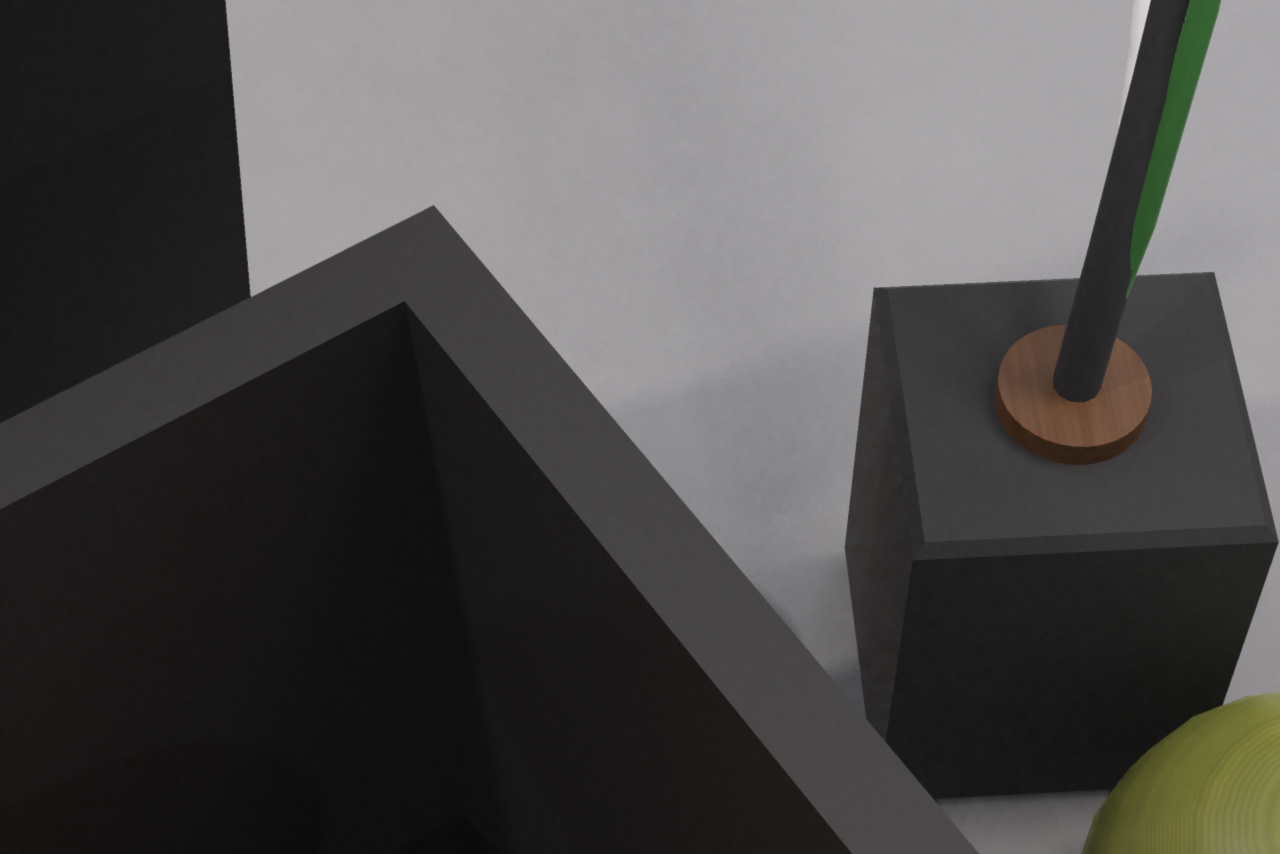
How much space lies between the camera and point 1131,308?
45.5cm

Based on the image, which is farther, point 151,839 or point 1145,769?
point 1145,769

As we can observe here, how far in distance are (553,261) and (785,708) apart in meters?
0.270

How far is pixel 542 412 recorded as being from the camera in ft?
1.099

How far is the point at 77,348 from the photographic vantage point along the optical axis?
1.401 feet

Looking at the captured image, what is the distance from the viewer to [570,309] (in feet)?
1.843

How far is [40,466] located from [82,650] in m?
0.037

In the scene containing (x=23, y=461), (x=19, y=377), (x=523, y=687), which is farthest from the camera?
(x=19, y=377)

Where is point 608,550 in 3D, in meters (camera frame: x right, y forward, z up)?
(-0.004, 0.323, -0.015)

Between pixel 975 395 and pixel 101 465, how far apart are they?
0.165m

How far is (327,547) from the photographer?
0.375 m

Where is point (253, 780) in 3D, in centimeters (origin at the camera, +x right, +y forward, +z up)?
(-5.8, 40.7, -5.3)

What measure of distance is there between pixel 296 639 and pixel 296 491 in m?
0.034

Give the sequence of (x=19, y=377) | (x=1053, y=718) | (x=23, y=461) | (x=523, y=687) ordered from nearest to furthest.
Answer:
(x=23, y=461), (x=523, y=687), (x=19, y=377), (x=1053, y=718)

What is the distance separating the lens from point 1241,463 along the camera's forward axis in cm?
43.7

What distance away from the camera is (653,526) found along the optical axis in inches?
12.79

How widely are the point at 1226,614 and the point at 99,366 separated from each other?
0.188 m

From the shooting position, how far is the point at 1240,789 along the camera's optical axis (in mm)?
415

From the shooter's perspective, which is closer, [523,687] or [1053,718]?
[523,687]

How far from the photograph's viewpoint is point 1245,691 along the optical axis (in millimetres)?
508

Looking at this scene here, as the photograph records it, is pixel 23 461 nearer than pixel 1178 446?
Yes

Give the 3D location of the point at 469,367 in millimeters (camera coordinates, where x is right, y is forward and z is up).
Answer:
(-21, 339, 7)

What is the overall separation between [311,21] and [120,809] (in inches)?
10.38
